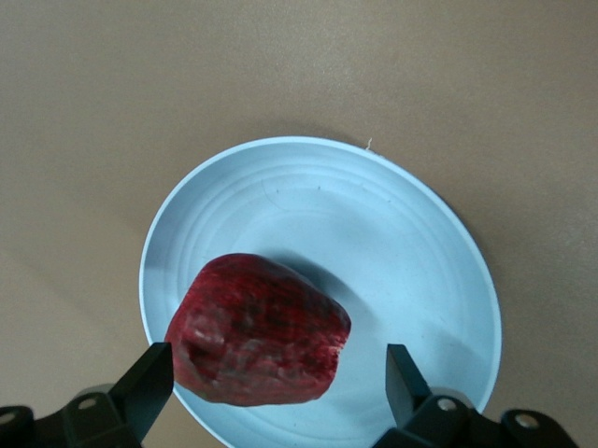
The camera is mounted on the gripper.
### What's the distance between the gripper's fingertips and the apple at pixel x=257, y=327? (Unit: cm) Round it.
Roughly 3 cm.

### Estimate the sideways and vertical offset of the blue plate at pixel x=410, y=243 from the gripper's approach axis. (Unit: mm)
65 mm to the right, 53 mm up.

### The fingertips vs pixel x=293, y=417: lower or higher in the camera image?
Higher.

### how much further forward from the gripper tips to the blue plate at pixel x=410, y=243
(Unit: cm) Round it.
Roughly 2 cm.

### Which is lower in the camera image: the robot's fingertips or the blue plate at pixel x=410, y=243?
The robot's fingertips.

